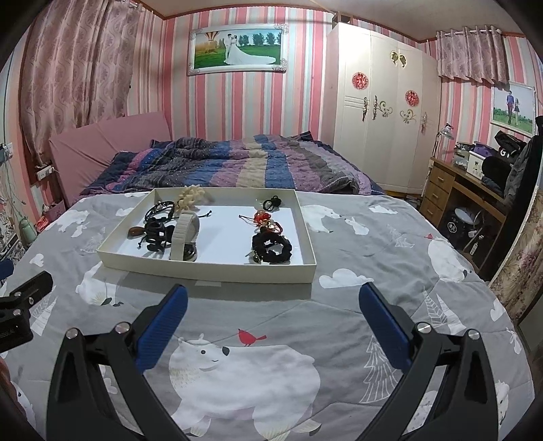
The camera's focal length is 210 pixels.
Q1. Say the depth of point (263, 285).
A1. 261 millimeters

Q2. I'd like to know the distance between point (338, 140) and point (200, 144).
A2. 1496 millimeters

Q3. Depth reading at point (147, 186)?
A3. 1137 millimeters

Q4. Distance of point (287, 208) from the lens?
A4. 442 millimeters

Q5. Depth estimate for point (338, 140), please.
A5. 2173 millimeters

Q6. Is point (366, 344) further away from the camera than point (177, 76)?
A6. no

Q7. Is point (200, 144) more distant from the camera than 3000 millimeters?
A7. no

